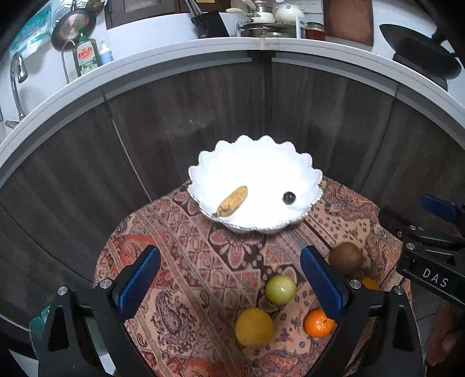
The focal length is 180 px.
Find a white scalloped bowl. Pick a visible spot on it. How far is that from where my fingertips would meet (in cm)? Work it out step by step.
Where the fingertips would meet: pixel (230, 243), depth ≈ 13.1 cm
White scalloped bowl: pixel (302, 171), depth ≈ 39.3 cm
Forward = object depth − fingertip depth = 39.3 − 13.1 = 26.2 cm
Right of the fingertips ≈ 16.9 cm
Down from the fingertips ≈ -9.4 cm
Distance = √(forward² + right² + down²) = √(26.2² + 16.9² + (-9.4)²) = 32.6 cm
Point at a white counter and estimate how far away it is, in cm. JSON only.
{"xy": [173, 52], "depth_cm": 26.8}
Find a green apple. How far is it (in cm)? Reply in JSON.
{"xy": [280, 289], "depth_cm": 22.9}
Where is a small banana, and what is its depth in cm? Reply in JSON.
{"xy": [232, 201], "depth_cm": 36.0}
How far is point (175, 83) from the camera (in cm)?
33.7
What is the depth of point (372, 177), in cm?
34.6
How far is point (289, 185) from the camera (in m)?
0.404
